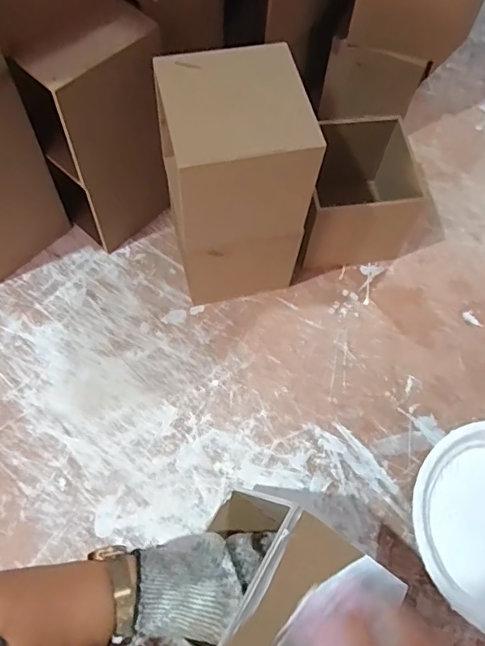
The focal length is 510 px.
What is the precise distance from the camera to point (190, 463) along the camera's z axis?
1.594 feet

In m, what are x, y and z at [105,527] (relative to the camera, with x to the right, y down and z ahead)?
(-0.123, 0.183, 0.459)

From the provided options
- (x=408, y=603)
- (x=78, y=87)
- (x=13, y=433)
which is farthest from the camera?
(x=13, y=433)

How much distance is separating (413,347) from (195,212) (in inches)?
11.08

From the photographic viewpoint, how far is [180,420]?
50.2 cm

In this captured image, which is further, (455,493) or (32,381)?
(32,381)

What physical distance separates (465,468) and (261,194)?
0.30 metres

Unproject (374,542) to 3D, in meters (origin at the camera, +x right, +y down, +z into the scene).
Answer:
(0.119, 0.199, 0.465)

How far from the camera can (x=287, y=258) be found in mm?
513

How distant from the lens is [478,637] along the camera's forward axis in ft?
1.42

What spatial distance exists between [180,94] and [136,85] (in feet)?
0.29

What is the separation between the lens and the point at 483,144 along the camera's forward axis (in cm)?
66.9

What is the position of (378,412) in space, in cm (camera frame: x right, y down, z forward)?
(13.6, 9.0, 51.6)

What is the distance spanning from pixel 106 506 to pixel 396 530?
0.873 feet

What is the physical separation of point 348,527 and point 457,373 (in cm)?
19.7

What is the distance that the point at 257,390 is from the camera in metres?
0.52

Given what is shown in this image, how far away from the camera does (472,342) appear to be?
1.811 ft

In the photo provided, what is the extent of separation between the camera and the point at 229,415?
1.664 feet

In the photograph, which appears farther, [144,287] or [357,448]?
[144,287]

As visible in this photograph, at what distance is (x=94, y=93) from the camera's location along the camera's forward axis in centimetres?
41.5

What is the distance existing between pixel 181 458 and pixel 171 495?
0.03 meters

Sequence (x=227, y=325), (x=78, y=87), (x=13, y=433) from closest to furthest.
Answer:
(x=78, y=87)
(x=13, y=433)
(x=227, y=325)
